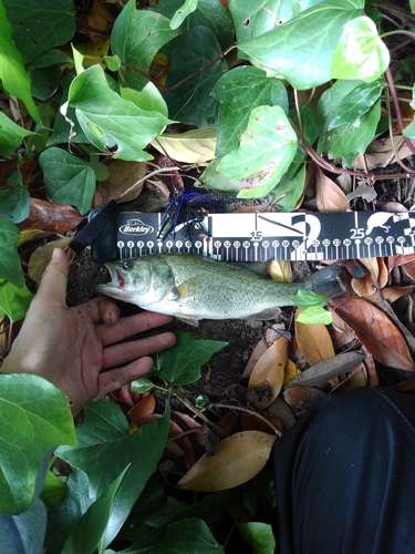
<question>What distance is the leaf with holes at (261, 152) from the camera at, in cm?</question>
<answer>About 57.5 cm.</answer>
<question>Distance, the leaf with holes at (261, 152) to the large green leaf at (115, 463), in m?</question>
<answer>About 0.306 m.</answer>
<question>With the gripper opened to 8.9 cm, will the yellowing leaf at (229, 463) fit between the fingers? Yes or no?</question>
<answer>Yes.</answer>
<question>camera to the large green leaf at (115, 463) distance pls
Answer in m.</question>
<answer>About 0.589 m.</answer>
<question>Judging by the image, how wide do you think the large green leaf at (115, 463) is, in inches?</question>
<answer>About 3.2 in.</answer>
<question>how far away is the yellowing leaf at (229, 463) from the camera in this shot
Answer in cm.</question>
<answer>About 66.4 cm.</answer>
